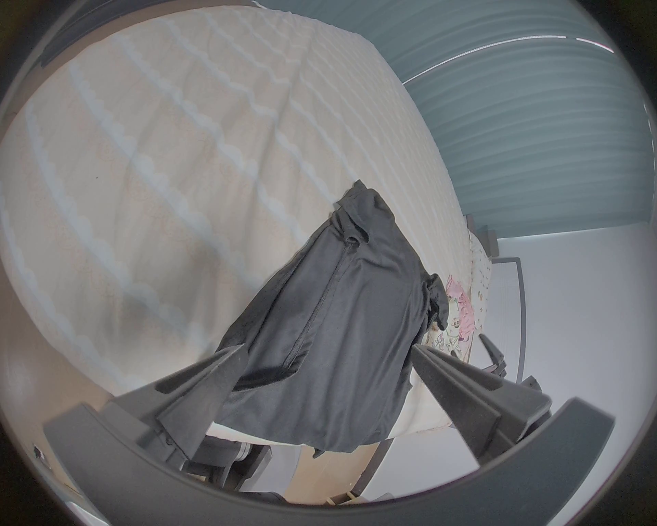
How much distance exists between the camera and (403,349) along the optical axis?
335 mm

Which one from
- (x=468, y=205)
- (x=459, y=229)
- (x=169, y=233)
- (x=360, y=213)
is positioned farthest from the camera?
(x=468, y=205)

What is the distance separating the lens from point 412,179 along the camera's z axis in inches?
18.07

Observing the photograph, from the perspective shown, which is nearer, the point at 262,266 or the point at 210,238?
the point at 210,238

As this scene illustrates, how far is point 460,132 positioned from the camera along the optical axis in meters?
0.953

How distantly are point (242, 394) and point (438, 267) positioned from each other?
2.037 feet

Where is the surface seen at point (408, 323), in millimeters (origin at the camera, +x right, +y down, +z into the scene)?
(175, 132, 354)

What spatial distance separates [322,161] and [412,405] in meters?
0.635

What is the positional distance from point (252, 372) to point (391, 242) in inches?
11.63

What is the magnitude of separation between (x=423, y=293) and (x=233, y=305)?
425 mm

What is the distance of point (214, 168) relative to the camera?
0.456ft

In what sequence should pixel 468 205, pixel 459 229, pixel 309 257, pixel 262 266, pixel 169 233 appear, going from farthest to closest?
pixel 468 205
pixel 459 229
pixel 309 257
pixel 262 266
pixel 169 233

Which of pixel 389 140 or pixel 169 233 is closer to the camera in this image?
pixel 169 233

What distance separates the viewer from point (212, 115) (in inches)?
5.25

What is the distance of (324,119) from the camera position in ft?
0.788

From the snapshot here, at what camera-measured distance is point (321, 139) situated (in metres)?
0.231

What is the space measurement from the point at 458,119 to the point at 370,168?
136.2 cm

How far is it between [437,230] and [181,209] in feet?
2.262

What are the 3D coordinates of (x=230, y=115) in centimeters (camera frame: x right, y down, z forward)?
(-10.8, -16.2, 14.6)

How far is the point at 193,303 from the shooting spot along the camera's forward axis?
0.125 m

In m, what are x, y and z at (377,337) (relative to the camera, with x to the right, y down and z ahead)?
(0.085, 0.127, 0.283)

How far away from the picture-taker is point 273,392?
0.164 meters

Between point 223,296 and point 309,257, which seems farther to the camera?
point 309,257
